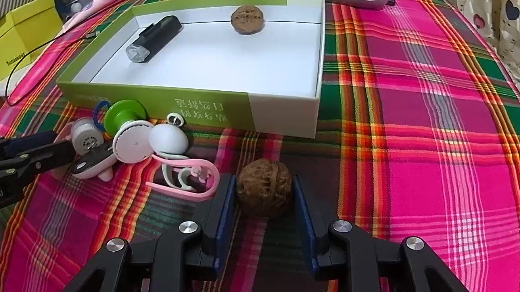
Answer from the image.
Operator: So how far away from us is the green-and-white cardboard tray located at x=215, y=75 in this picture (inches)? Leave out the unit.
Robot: 7.7
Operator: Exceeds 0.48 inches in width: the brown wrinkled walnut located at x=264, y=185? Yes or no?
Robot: Yes
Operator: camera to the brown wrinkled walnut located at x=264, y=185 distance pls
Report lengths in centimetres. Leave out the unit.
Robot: 10.7
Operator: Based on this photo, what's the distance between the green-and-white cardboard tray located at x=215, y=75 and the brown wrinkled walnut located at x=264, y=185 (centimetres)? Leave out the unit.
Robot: 11.7
